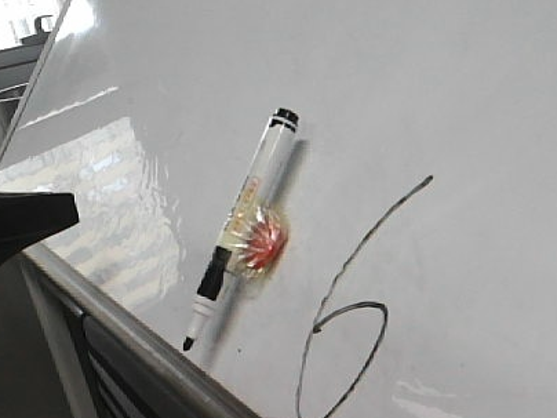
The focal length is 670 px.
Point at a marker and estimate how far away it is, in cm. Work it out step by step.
Location: (279, 140)
Edge pixels: (187, 349), (291, 111)
Apparent size = √((291 − 187)² + (349 − 111)²) = 260 px
Actual size ≈ 13.8 cm
Depth = focal length × actual size ÷ apparent size = 670 × 13.8 ÷ 260 = 35.6 cm
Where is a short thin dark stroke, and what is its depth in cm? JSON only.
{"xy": [379, 306], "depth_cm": 29.3}
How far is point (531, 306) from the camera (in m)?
0.24
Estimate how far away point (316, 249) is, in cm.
33.9
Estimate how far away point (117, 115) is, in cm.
60.8
